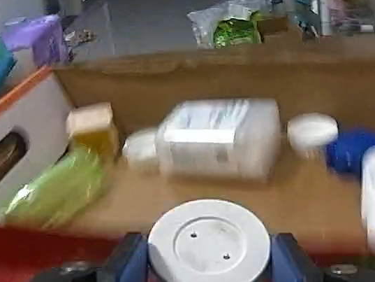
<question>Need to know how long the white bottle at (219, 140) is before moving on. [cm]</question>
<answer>9.5 cm</answer>
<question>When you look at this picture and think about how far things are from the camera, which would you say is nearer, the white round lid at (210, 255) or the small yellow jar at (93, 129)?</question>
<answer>the white round lid</answer>
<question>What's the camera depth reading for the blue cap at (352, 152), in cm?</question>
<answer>37.6 cm</answer>
